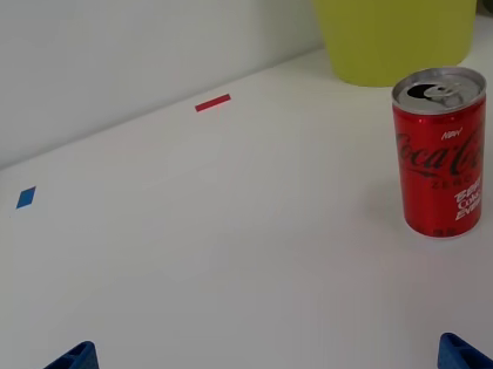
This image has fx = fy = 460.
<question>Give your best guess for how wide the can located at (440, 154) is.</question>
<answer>4.9 cm</answer>
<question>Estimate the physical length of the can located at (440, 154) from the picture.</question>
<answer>10.8 cm</answer>
